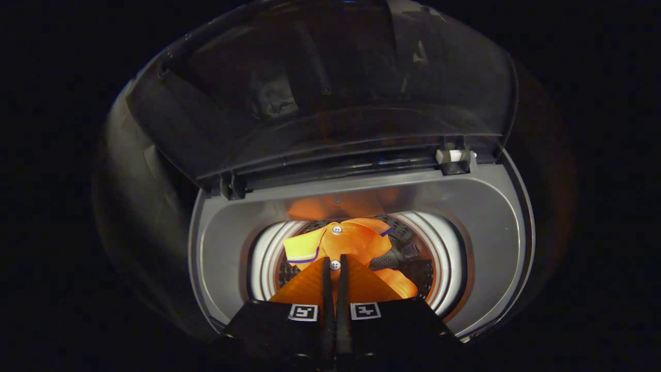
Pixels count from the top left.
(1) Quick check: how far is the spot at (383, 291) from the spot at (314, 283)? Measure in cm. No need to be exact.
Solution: 5 centimeters
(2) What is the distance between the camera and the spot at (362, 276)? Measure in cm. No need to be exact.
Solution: 11 centimeters
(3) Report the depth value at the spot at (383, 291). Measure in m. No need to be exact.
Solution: 0.08 meters
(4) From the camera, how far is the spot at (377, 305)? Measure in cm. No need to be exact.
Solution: 6 centimeters
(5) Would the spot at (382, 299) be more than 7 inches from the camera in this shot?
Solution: no
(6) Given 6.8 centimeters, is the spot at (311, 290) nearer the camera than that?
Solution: no
